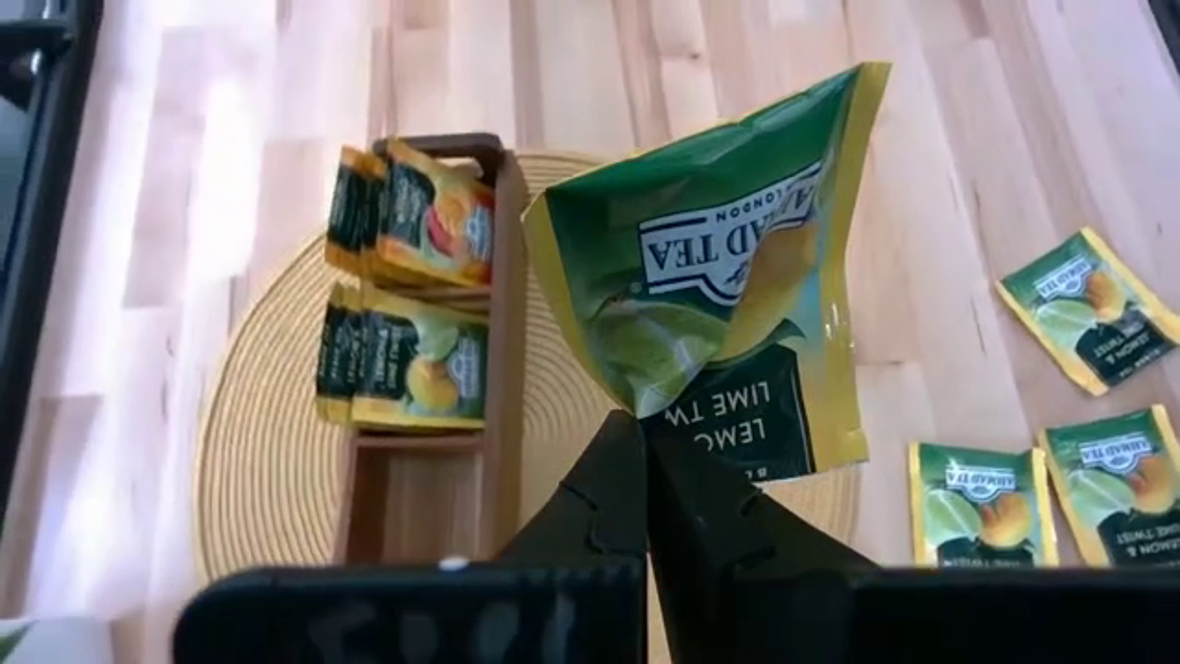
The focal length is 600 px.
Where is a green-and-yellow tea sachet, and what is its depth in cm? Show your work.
Position in the image: (981, 513)
Edge pixels: (911, 505), (1048, 505)
Apparent span = 1048 − 911 = 137 px
Actual span ≈ 6.5 cm
Distance from the camera = focal length × actual span / apparent span = 600 × 6.5 / 137 = 28.5 cm
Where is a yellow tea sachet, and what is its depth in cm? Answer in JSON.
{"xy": [1103, 325], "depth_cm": 31.5}
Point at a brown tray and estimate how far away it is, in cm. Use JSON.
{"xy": [432, 486], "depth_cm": 31.1}
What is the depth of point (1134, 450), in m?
0.296
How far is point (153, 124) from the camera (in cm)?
41.8
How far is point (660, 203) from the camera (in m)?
0.082
